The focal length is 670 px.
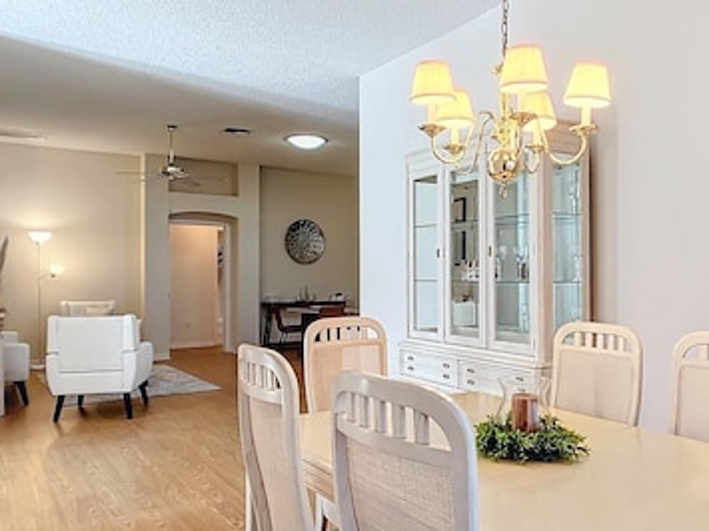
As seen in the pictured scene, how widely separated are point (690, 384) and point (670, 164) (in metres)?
1.20

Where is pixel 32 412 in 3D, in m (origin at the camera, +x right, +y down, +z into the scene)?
(-2.75, 1.27, 5.98)

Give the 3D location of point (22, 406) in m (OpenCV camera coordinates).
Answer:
(-2.96, 1.27, 6.23)

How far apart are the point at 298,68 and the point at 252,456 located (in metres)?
4.00

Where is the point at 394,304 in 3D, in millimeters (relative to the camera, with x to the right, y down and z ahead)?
(301, 283, 4846)

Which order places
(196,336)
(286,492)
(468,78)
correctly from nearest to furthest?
(286,492) < (468,78) < (196,336)

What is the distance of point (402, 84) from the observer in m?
4.85

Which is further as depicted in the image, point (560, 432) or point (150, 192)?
point (150, 192)

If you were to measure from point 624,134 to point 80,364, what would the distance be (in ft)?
15.0

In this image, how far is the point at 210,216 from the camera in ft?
32.5

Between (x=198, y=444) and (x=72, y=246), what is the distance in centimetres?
498

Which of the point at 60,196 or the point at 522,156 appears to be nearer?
the point at 522,156

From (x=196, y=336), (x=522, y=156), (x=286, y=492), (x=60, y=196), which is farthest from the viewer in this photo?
(x=196, y=336)

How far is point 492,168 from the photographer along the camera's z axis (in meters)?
2.26

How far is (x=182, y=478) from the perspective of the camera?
13.2 feet

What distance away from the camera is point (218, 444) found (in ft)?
15.7

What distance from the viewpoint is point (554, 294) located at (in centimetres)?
320

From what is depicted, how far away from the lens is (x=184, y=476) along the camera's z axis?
13.3 feet

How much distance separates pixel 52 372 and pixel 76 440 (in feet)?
2.73

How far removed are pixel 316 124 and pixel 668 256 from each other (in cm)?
484

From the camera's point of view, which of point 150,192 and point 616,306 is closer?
point 616,306

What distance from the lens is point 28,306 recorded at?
866cm

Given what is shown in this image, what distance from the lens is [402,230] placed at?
476cm
